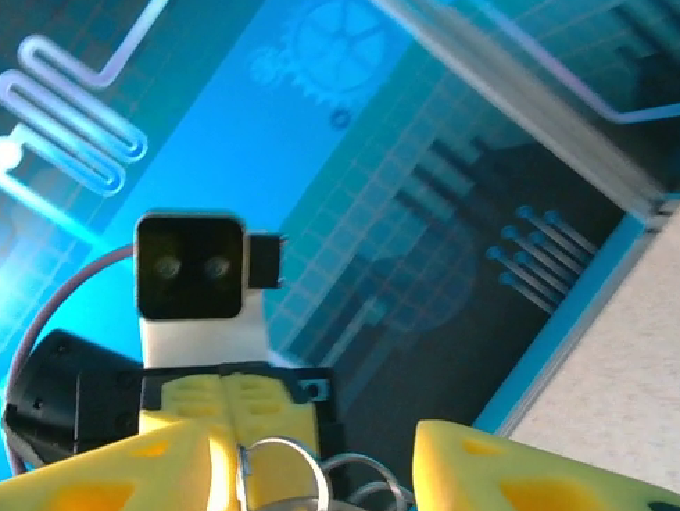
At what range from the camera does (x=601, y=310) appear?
76.0cm

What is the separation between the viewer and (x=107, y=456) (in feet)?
0.244

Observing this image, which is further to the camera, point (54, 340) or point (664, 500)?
point (54, 340)

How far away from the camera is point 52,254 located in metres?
0.697

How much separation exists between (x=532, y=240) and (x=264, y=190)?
0.399 m

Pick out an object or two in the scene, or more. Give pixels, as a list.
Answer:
- ring (290,465)

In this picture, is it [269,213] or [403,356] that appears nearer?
[269,213]

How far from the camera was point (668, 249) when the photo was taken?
2.338 ft

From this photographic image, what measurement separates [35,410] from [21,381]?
0.015 meters

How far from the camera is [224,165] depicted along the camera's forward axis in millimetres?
723

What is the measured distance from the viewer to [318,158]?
2.446 ft

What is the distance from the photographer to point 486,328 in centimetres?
82.6

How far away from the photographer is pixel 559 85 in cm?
71.9

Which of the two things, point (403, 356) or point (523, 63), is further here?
point (403, 356)

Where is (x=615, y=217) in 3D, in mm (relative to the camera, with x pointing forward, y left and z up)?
(836, -410, 58)

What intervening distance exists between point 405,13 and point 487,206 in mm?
291

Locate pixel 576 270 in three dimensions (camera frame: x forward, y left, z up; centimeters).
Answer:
(83.7, -35.3, -2.1)

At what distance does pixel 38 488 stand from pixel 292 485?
0.285 feet
